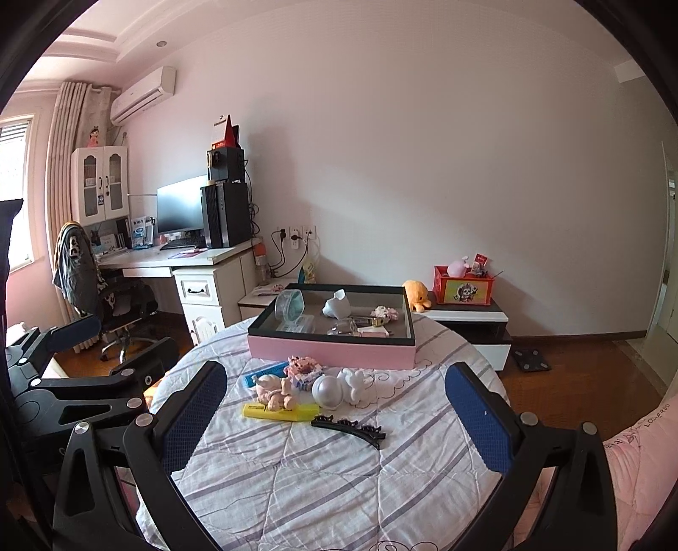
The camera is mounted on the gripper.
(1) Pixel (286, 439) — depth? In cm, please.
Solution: It's 26.8 centimetres away.
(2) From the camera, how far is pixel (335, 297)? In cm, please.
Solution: About 53.4 centimetres from the camera.
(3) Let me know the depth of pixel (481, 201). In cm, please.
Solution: That's 128.1 centimetres.
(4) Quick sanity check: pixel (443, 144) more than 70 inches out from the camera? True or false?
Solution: false
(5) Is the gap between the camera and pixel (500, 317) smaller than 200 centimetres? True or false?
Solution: true
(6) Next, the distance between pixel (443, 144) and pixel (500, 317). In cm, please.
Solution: Straight line: 100.0 centimetres.
